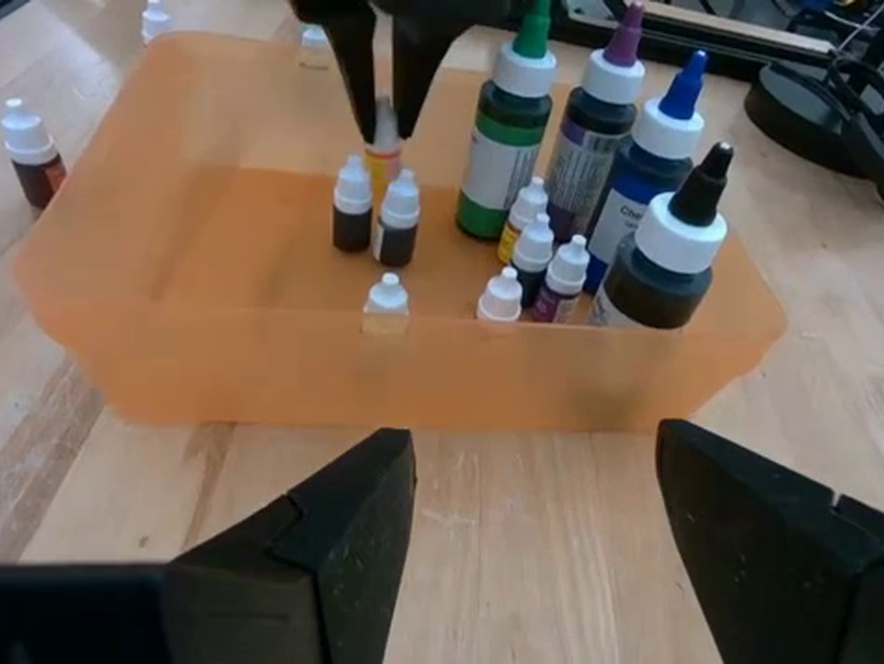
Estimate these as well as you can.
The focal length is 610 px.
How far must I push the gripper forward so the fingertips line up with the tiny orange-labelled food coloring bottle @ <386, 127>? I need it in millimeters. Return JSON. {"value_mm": 200}
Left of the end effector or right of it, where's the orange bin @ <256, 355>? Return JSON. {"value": "left"}
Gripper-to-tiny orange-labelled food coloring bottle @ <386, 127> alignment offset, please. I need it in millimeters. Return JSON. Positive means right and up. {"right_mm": -54, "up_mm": 50}
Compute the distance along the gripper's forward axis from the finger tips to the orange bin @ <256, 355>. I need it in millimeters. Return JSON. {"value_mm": 80}
